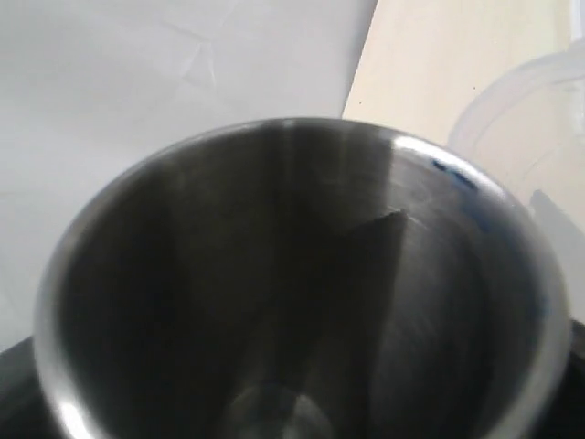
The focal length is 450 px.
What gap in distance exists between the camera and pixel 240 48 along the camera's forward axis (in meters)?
0.448

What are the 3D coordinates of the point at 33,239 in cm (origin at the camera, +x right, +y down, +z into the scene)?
(-18.9, 3.0, 33.5)

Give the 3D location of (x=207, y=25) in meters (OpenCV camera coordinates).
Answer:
(-0.079, -0.165, 0.431)

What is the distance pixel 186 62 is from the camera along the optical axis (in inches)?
16.43

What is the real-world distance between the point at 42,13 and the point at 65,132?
0.314 ft

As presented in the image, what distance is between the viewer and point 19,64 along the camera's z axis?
1.143ft

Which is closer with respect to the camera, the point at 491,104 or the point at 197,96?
the point at 491,104

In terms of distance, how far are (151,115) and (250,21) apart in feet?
0.482

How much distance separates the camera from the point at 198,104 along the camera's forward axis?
1.379ft

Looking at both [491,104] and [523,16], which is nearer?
[491,104]

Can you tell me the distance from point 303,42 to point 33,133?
0.282 meters

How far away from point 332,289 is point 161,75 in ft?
1.081

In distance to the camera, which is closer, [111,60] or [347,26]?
[111,60]

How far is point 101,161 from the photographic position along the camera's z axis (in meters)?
0.370

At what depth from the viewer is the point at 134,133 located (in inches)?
15.25

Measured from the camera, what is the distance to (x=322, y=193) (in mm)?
115

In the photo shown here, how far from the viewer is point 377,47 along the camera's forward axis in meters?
0.508
